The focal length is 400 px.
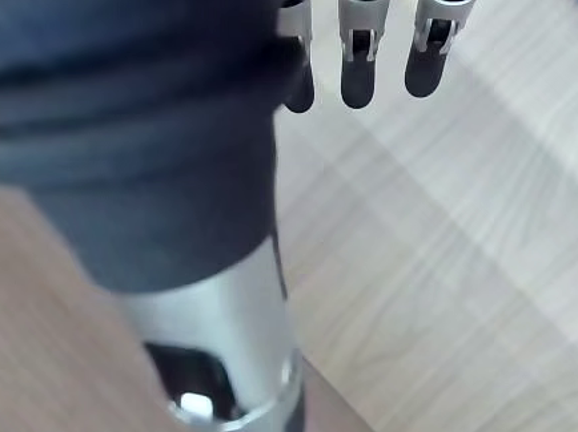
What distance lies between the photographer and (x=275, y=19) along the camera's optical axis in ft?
0.17

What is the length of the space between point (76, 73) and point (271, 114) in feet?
0.07

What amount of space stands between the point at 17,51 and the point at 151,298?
0.03 meters

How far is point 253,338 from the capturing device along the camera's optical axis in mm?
59

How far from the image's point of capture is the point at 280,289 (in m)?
0.07

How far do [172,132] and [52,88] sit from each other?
0.045 feet

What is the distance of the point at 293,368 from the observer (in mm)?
69

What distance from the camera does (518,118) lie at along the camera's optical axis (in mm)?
326

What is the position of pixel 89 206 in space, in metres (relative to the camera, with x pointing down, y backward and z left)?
(-0.001, -0.052, 0.025)

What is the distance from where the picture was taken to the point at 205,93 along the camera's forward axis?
0.149ft

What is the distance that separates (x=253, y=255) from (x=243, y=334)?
0.036 feet

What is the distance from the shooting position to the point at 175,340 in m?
0.06

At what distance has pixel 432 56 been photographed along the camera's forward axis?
6.76 inches

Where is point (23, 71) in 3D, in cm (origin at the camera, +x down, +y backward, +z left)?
(-1.6, -4.5, 2.9)

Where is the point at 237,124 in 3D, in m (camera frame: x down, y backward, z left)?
(-0.011, -0.050, 0.006)

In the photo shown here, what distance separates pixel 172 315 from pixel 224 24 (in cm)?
3.7

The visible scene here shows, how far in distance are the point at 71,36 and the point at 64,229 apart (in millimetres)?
28

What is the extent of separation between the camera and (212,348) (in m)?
0.06
